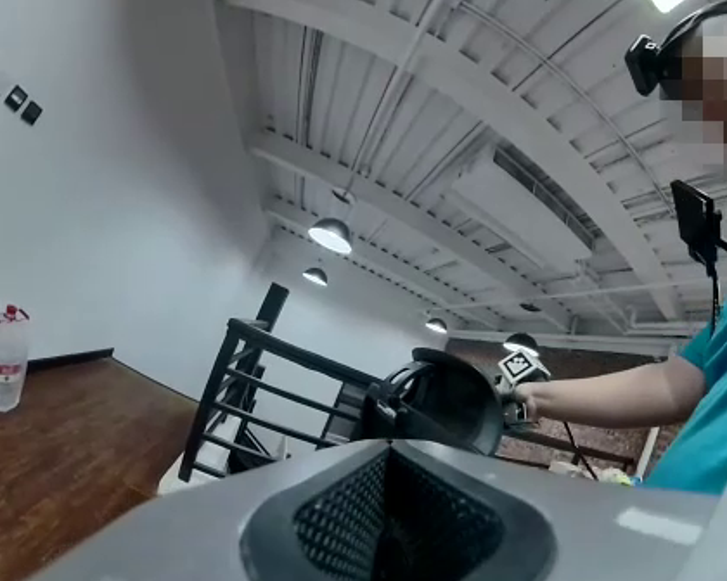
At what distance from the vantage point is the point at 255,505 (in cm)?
5.2

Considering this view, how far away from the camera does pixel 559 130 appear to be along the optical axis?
159.0 cm

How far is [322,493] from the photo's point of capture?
0.196 feet

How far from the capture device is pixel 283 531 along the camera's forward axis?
0.045 meters

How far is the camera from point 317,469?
0.231ft

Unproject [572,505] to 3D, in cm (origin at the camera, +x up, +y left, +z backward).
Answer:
(-5.4, -5.3, -4.2)

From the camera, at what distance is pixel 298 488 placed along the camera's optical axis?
0.197 feet

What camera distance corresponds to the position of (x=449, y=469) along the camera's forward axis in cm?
6.7

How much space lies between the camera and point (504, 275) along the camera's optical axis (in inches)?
133.14

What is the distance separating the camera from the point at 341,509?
6.3cm
